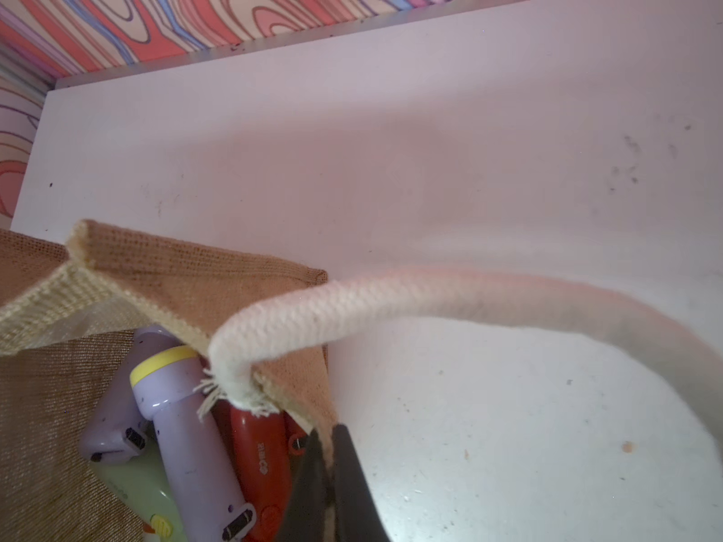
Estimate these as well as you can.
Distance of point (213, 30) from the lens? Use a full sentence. The estimated depth of point (213, 30) from the camera is 41 centimeters.
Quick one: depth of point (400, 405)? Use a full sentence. Point (400, 405) appears at a camera distance of 28 centimeters.
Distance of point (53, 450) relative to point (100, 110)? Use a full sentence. Measured point to point, point (100, 110) and point (53, 450) are 49 centimeters apart.
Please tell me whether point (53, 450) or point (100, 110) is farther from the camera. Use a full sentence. Of point (53, 450) and point (100, 110), the one farther from the camera is point (100, 110).
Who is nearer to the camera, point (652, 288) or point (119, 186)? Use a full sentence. In the depth comparison of point (652, 288) and point (119, 186), the closer one is point (652, 288).
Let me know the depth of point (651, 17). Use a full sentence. Looking through the camera, point (651, 17) is about 31 centimeters away.
